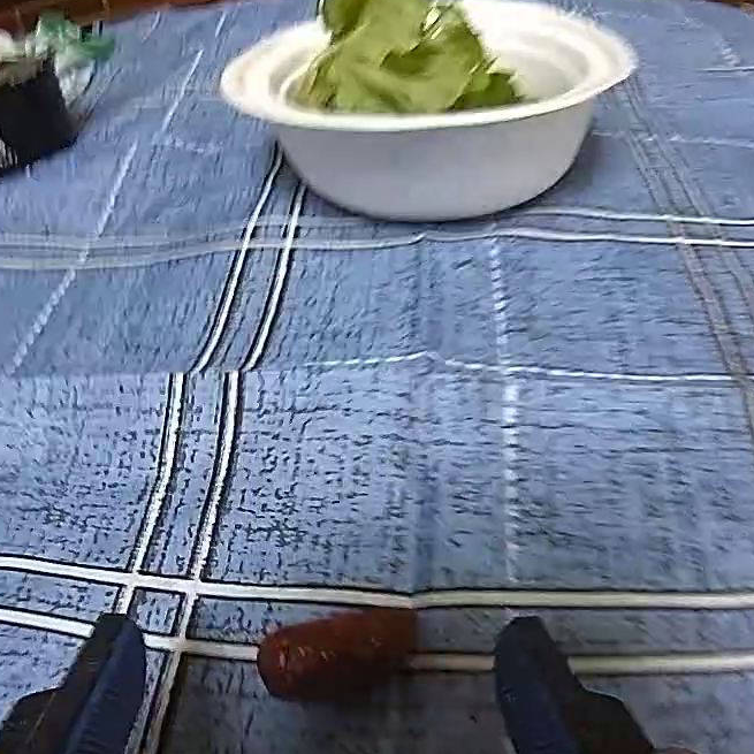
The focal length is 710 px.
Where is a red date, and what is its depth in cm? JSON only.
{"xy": [336, 652], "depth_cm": 13.0}
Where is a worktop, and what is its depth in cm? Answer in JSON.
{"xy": [645, 402], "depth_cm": 17.0}
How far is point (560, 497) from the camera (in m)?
0.158
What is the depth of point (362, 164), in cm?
21.2
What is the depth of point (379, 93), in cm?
21.3
